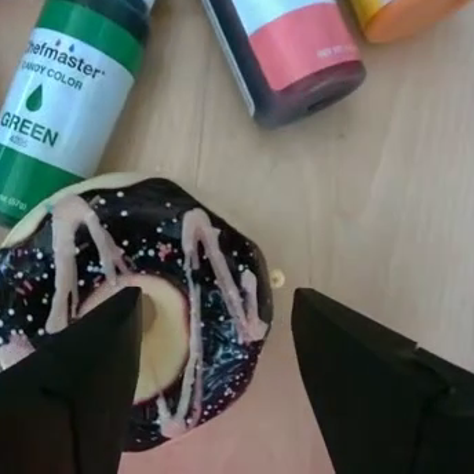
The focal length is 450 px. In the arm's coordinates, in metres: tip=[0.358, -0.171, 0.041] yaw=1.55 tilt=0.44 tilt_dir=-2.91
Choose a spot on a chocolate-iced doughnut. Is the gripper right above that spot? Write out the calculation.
Chocolate-iced doughnut: pixel (123, 232)
Where the gripper would land: (216, 307)
Gap right in the picture ≈ -0.022 m
Gap up in the picture ≈ 0.019 m
Picture right, in the arm's axes = (cos(yaw), sin(yaw)) = (cos(1.55), sin(1.55)) = (0.021, 1.000)
Picture up, in the arm's axes = (-sin(yaw), cos(yaw)) = (-1.000, 0.021)
Move = gap right * picture right + gap up * picture up = -0.022 * (0.021, 1.000) + 0.019 * (-1.000, 0.021) = (-0.019, -0.022) m
Target = tip + move = (0.358, -0.171) + (-0.019, -0.022) = (0.339, -0.193) m
Distance to move = sqrt((-0.019)^2 + (-0.022)^2) = 0.029 m
Lined up (within 0.02 m)? 0.029 >= 0.02, so no
